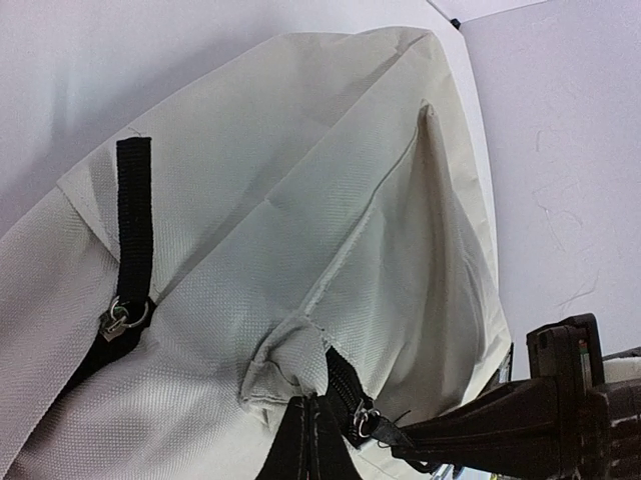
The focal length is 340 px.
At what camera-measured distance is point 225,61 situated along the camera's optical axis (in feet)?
0.659

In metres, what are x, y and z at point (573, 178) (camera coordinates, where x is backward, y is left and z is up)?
(-0.535, -0.520, 0.110)

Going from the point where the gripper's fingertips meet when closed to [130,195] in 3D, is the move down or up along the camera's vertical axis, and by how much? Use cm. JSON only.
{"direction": "up", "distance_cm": 6.6}

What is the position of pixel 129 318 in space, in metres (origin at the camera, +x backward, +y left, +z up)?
(-0.105, 0.064, -0.030)

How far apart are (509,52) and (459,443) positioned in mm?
754

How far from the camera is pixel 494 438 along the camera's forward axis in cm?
11.3

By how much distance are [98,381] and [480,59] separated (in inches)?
32.16

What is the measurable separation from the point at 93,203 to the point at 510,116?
740 millimetres

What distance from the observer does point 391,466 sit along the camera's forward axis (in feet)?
0.602

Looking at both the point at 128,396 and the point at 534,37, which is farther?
the point at 534,37

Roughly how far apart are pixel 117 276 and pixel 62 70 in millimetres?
115

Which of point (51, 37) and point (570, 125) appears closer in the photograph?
point (51, 37)

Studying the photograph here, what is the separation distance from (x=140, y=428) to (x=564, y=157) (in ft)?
2.471

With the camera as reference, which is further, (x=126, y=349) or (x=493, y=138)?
(x=493, y=138)

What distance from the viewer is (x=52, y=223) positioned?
0.105m

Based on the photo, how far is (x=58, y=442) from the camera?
0.075m

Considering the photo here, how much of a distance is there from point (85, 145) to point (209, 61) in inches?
3.81

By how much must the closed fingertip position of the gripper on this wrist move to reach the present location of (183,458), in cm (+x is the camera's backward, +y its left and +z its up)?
(-0.7, 4.8, -3.1)

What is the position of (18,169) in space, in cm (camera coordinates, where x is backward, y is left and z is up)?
(-11.6, 13.6, 3.0)

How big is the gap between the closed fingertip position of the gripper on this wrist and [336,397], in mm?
28

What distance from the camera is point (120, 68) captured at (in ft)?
0.497

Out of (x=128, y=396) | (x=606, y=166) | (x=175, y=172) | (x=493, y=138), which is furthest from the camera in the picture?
(x=493, y=138)

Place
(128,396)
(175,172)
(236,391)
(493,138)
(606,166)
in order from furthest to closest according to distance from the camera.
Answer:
(493,138) > (606,166) > (175,172) > (236,391) > (128,396)

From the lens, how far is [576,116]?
1.671ft

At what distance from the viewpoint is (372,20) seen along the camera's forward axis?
0.339 metres

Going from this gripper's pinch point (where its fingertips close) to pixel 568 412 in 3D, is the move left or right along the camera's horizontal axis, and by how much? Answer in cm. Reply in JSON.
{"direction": "right", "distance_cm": 10.9}

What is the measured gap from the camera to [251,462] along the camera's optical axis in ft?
0.410
